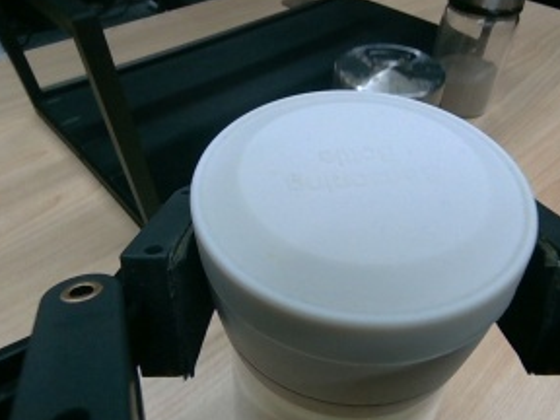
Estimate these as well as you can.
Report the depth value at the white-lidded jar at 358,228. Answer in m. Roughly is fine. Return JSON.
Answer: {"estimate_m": 0.07}
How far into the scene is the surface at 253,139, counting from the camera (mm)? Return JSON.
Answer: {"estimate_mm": 90}
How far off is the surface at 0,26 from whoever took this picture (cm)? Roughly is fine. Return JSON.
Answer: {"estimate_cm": 35}
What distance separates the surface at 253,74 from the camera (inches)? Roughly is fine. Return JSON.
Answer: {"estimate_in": 17}
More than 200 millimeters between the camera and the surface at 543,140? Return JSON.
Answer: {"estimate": true}
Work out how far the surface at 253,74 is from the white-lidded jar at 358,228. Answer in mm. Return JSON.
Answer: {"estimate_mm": 380}
